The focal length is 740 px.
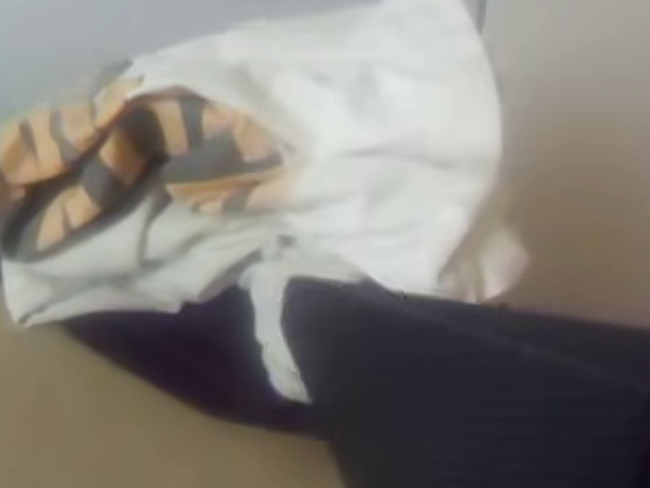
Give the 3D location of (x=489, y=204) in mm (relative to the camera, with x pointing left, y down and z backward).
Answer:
(-67, -14, -294)

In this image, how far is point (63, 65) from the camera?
0.620 m

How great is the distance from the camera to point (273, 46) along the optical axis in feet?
1.226

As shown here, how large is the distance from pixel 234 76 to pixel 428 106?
0.082 m

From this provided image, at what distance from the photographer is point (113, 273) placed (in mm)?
333

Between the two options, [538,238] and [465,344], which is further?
[538,238]

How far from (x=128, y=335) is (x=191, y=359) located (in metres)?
0.033

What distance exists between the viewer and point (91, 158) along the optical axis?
0.307 meters

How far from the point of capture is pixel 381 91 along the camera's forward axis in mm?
293

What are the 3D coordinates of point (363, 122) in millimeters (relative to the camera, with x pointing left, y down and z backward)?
(-16, -46, -288)

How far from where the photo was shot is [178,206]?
0.323 metres

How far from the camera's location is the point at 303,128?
0.963ft

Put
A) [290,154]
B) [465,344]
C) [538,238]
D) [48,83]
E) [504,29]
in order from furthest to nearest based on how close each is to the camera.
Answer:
[538,238] → [504,29] → [48,83] → [290,154] → [465,344]

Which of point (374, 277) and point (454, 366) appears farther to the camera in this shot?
point (374, 277)

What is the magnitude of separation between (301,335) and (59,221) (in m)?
0.236

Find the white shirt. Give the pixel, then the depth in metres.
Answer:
[383, 119], 0.287 metres

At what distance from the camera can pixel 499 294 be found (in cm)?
30.2

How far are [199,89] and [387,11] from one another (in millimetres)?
119
